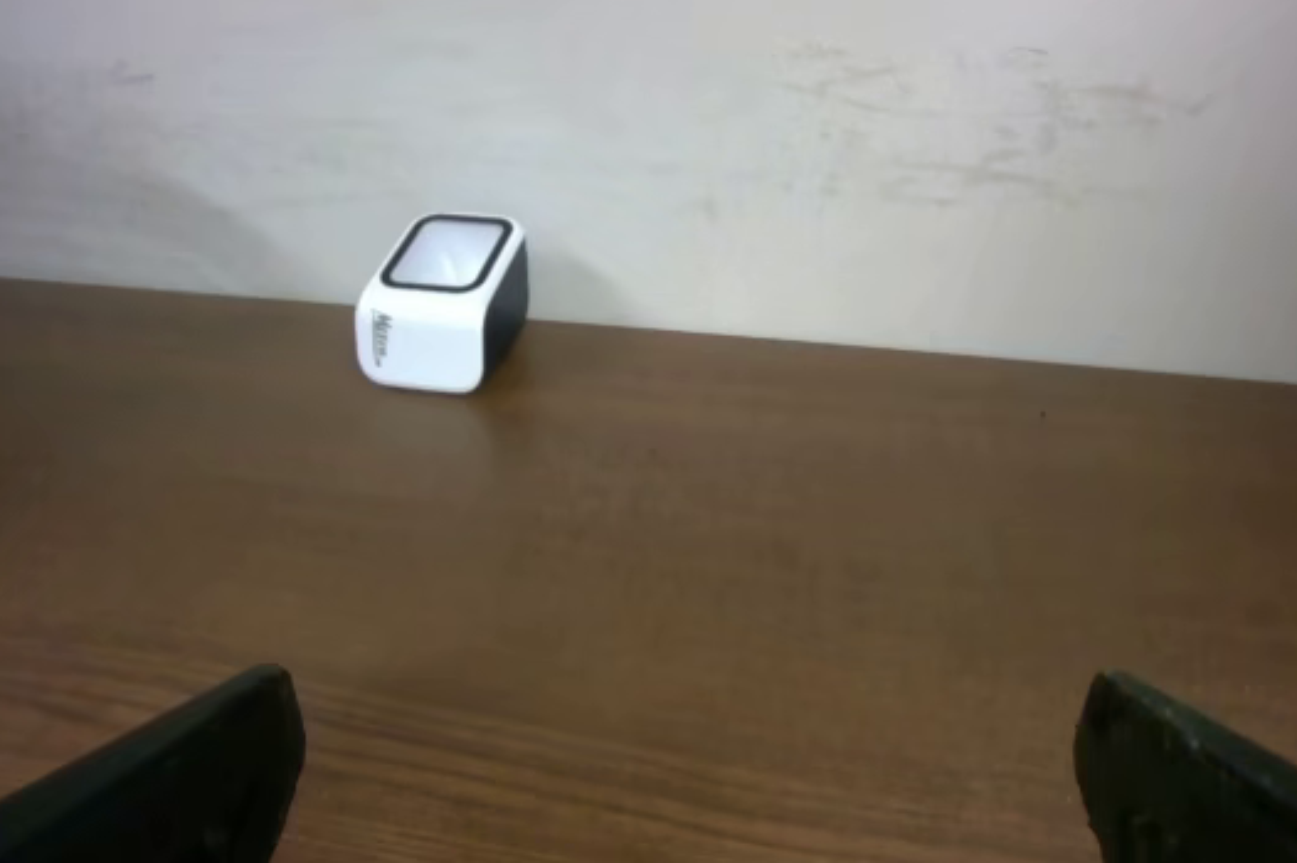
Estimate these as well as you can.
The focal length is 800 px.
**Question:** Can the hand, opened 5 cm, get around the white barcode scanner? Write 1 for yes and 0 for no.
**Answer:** 0

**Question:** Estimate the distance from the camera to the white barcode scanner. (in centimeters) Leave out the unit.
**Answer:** 51.4

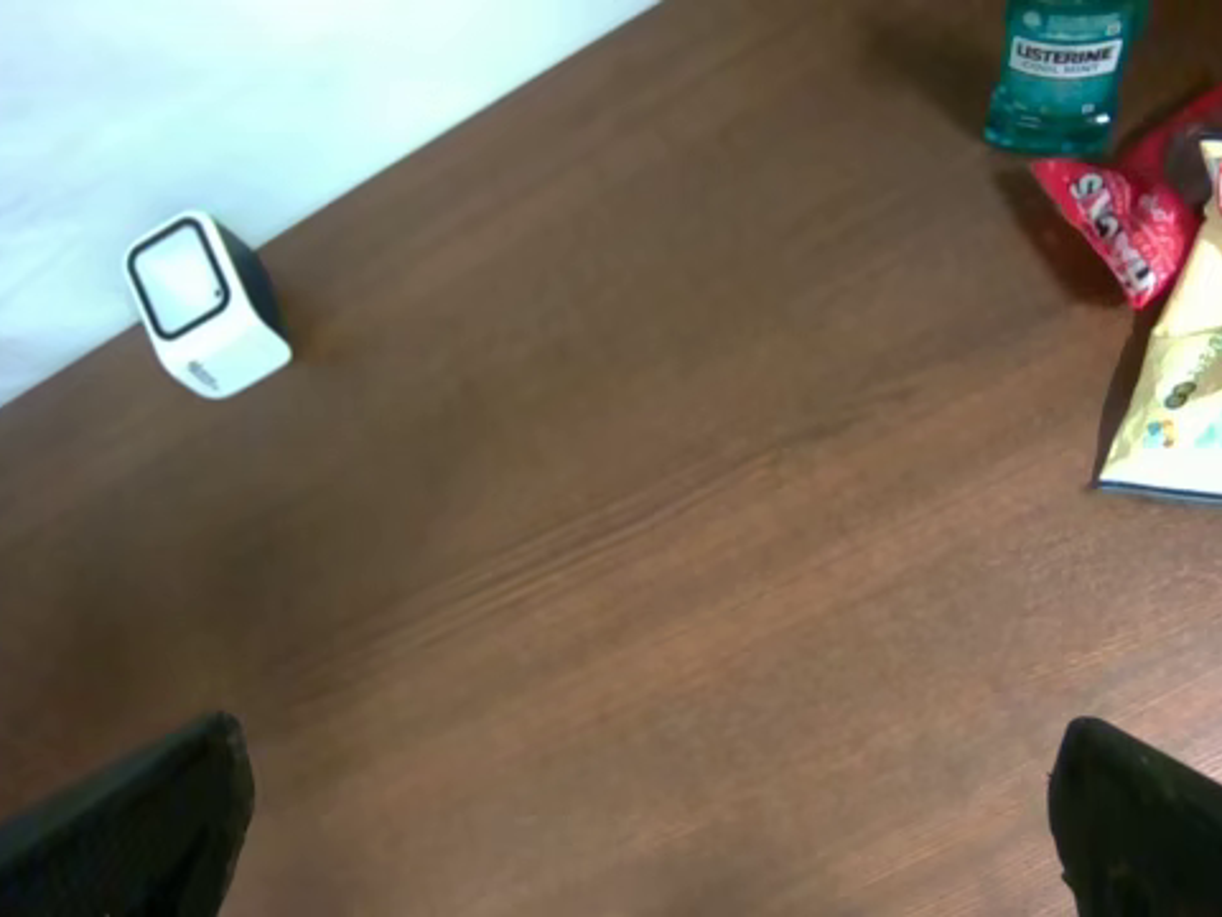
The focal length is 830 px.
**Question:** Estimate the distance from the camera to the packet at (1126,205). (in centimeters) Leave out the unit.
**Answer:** 49.7

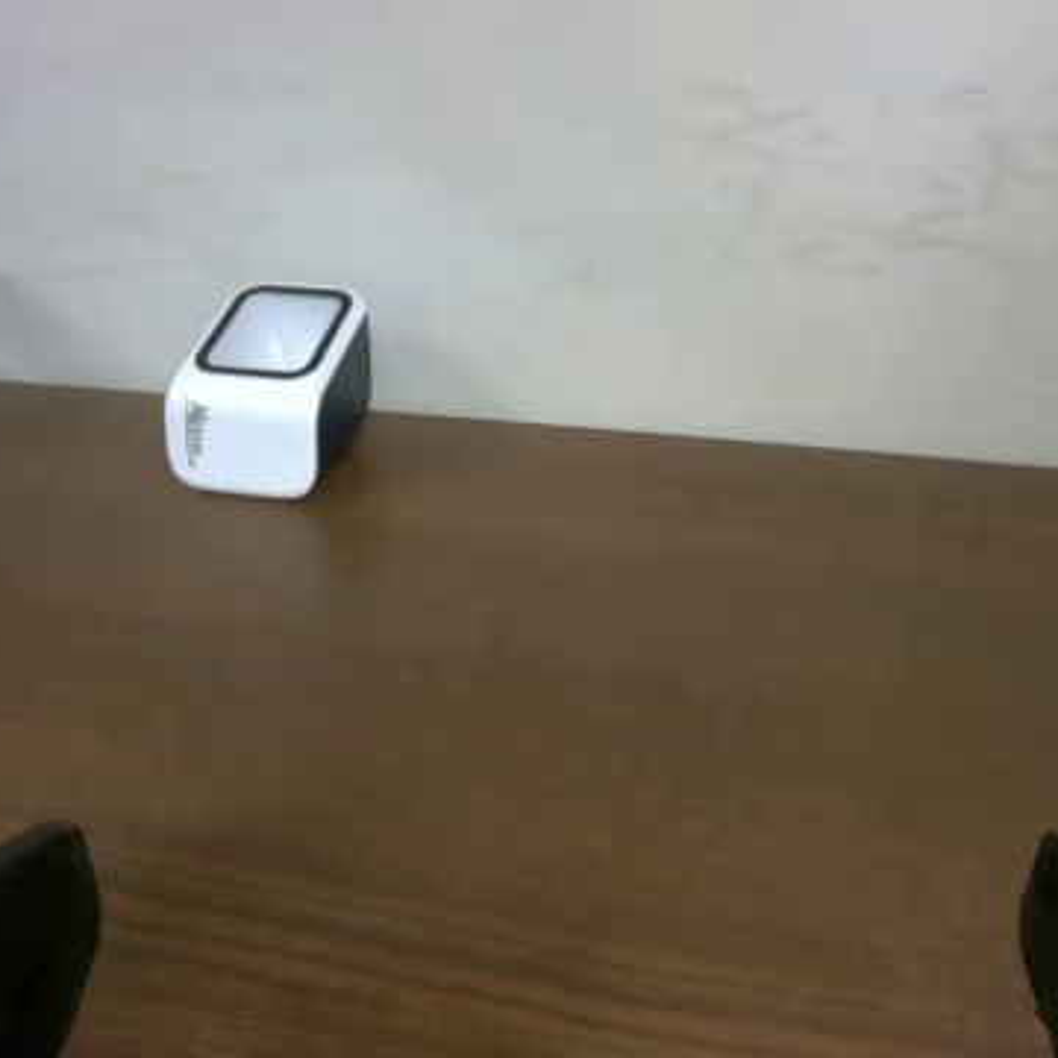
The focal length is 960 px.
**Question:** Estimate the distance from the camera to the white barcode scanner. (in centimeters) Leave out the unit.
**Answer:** 51.4

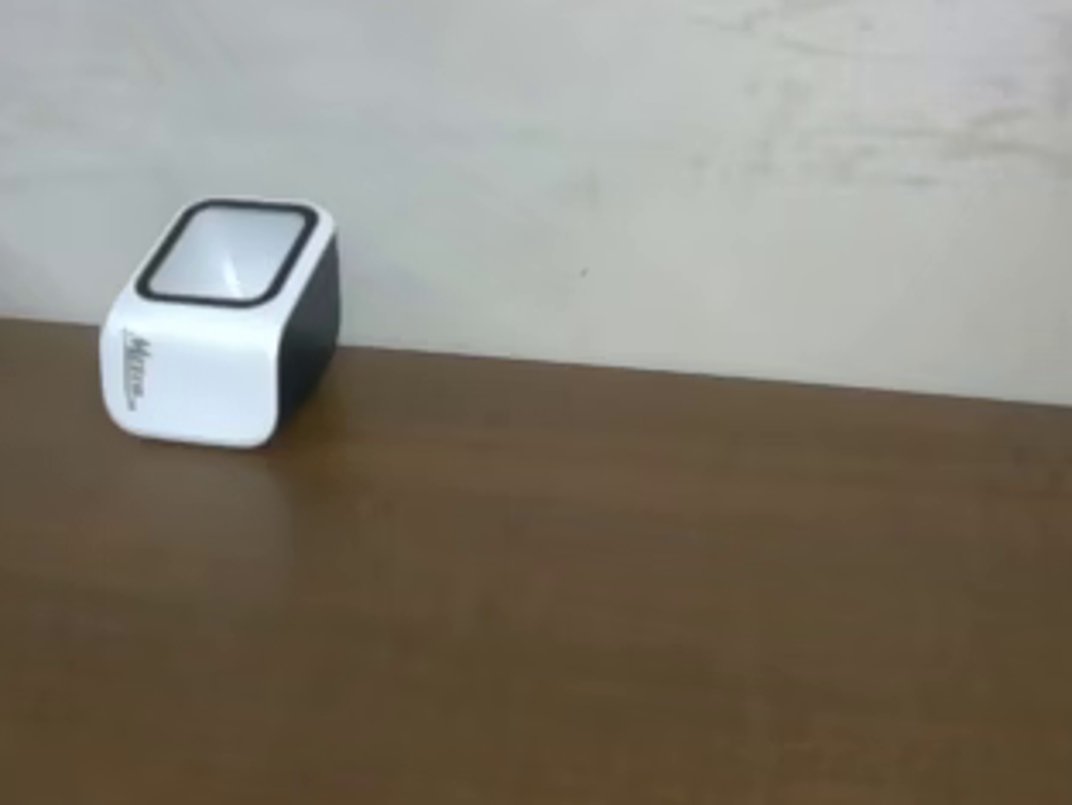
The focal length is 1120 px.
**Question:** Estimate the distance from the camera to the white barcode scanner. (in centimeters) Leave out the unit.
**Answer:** 51.3

